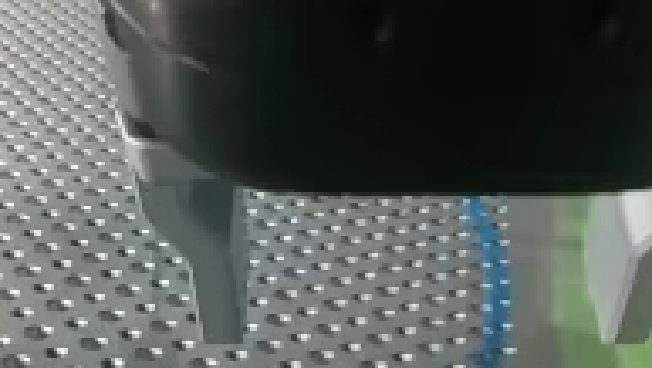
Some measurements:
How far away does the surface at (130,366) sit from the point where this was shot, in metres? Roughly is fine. 0.35 metres
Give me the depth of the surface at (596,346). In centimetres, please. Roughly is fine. 41 centimetres
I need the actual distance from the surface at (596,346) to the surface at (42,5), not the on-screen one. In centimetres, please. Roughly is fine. 48 centimetres
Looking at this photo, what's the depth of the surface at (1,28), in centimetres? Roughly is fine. 67 centimetres
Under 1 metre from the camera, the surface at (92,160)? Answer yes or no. Yes
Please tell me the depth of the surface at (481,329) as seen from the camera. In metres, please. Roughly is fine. 0.41 metres
